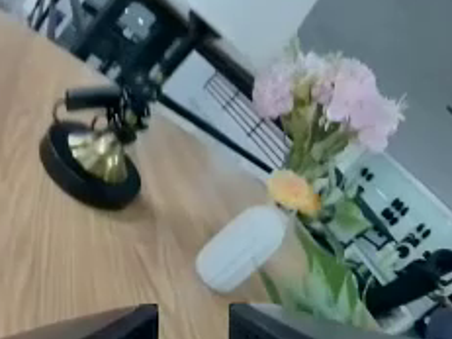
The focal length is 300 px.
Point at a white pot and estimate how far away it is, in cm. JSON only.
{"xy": [255, 234], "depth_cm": 31.8}
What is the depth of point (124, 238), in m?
0.299
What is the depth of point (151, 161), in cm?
49.6
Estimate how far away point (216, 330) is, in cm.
28.3
